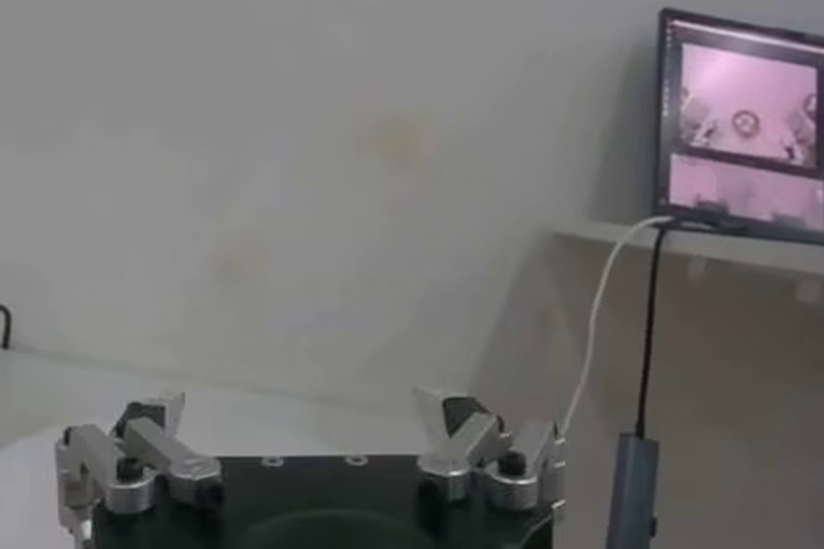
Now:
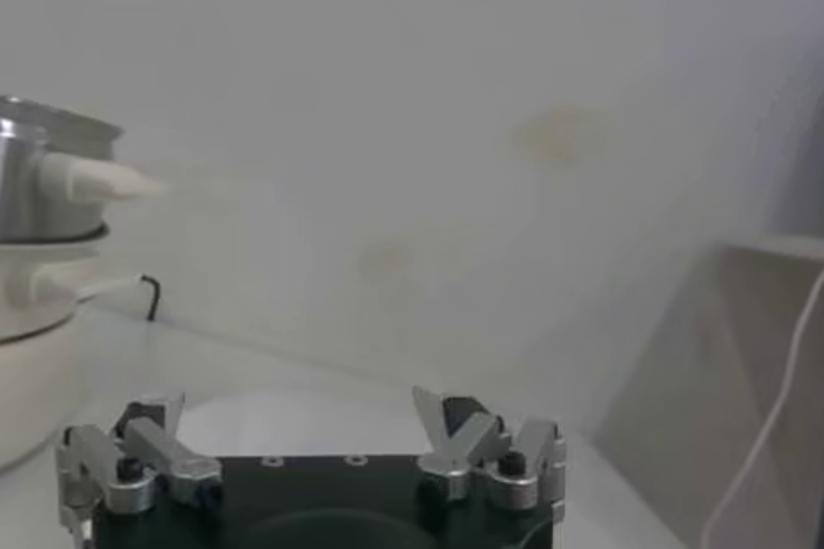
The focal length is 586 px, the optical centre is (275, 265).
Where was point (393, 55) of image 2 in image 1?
[231, 64]
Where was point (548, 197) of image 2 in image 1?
[390, 197]
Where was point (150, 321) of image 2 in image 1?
[3, 348]
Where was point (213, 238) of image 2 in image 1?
[64, 257]
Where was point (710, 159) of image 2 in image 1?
[528, 154]
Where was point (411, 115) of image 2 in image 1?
[253, 123]
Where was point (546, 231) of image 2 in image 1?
[391, 229]
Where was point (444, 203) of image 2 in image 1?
[293, 208]
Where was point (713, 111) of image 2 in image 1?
[528, 110]
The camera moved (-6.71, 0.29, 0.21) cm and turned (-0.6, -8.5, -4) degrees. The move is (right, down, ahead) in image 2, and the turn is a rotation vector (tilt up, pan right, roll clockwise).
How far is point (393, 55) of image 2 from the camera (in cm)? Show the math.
Same point in image 1: (231, 64)
Lens distortion: small
Without the rotation = (231, 64) rotated by (0.6, 8.5, 4) degrees = (332, 57)
Disparity in x = 332 - 393 = -61 px
Pixels from centre = 332 - 275 = 57 px
Depth = (focal length × move right - pixels from centre × move ahead) / disparity = (586 × (-6.71) - 57 × 0.21) / (-61) = (-3932.06 - 11.97) / (-61) = -3944.03 / (-61) = 64.7 cm
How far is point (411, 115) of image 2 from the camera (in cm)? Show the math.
Same point in image 1: (253, 123)
Lens distortion: small
Without the rotation = (253, 123) rotated by (0.6, 8.5, 4) degrees = (351, 117)
Disparity in x = 351 - 411 = -60 px
Pixels from centre = 351 - 275 = 76 px
Depth = (focal length × move right - pixels from centre × move ahead) / disparity = (586 × (-6.71) - 76 × 0.21) / (-60) = (-3932.06 - 15.96) / (-60) = -3948.02 / (-60) = 65.8 cm
